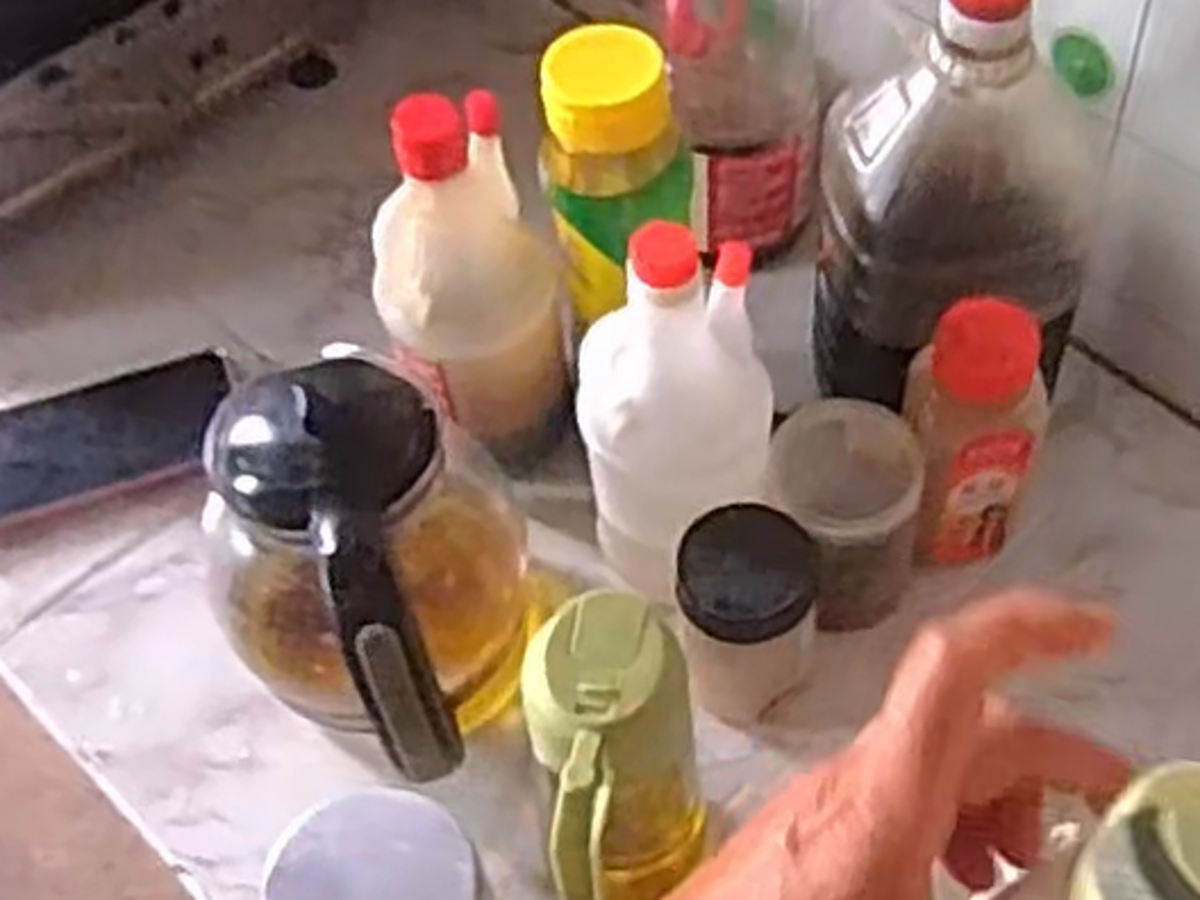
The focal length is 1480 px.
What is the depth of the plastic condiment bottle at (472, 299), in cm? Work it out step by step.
Opposite edges: (396, 103), (533, 457)
Real span ≈ 18.2 cm
Span in the image = √((533 − 396)² + (457 − 103)²) = 380 px
Depth = focal length × real span ÷ span in the image = 1480 × 18.2 ÷ 380 = 70.9 cm
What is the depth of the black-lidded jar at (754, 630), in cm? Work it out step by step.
Opposite edges: (746, 502), (746, 731)
Real span ≈ 10.7 cm
Span in the image = 731 − 502 = 229 px
Depth = focal length × real span ÷ span in the image = 1480 × 10.7 ÷ 229 = 69.2 cm
